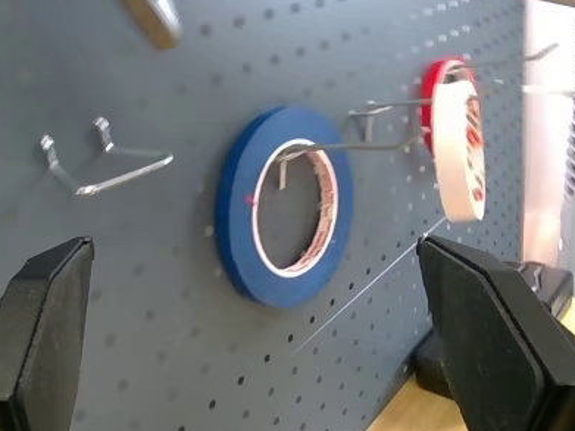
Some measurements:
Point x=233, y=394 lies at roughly thirty-two centimetres from the camera.
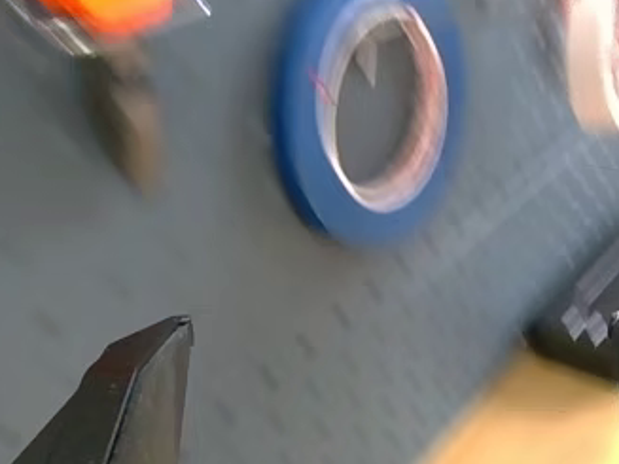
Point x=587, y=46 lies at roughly forty centimetres from the camera.
